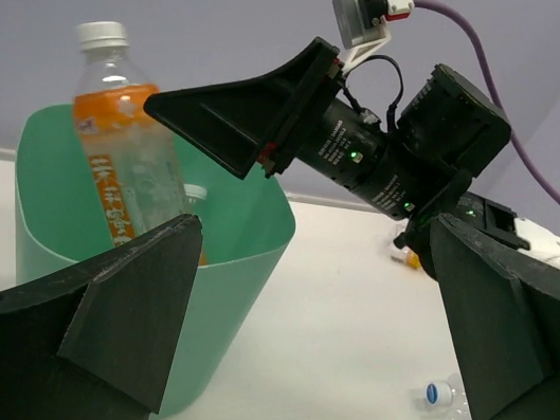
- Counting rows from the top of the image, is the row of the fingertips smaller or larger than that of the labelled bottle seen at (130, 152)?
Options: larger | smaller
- larger
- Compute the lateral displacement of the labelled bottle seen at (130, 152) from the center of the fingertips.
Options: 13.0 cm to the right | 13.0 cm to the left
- 13.0 cm to the left
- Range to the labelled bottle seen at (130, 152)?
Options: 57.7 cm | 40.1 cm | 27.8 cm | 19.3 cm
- 27.8 cm
